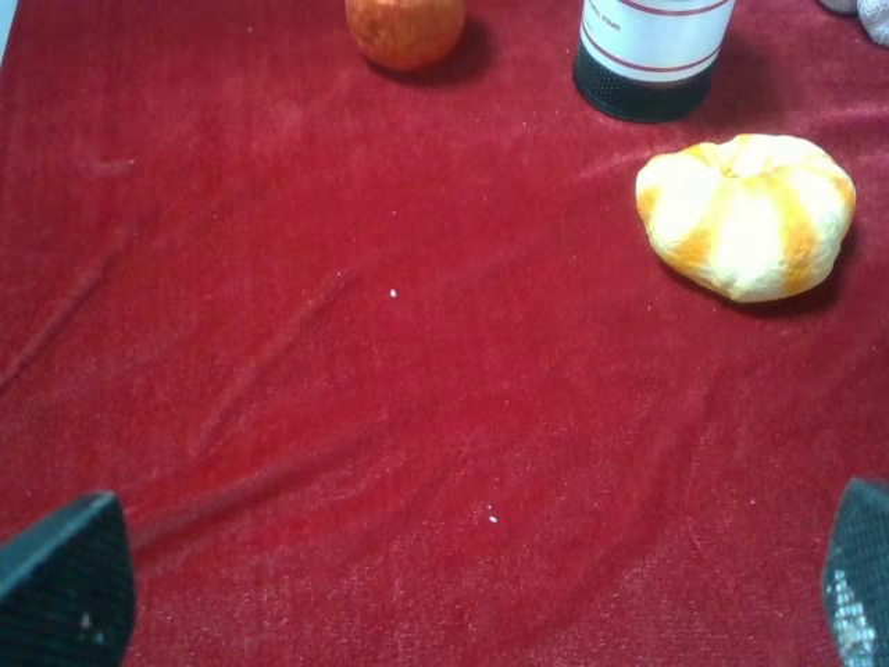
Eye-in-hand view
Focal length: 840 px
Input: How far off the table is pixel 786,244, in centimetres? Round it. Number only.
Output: 4
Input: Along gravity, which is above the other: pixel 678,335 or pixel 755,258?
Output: pixel 755,258
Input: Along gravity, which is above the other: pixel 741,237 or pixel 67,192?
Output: pixel 741,237
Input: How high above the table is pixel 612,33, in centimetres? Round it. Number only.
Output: 5
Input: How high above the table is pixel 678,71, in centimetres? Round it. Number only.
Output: 4
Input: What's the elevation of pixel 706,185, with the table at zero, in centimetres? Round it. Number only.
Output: 4
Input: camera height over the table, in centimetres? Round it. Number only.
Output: 36
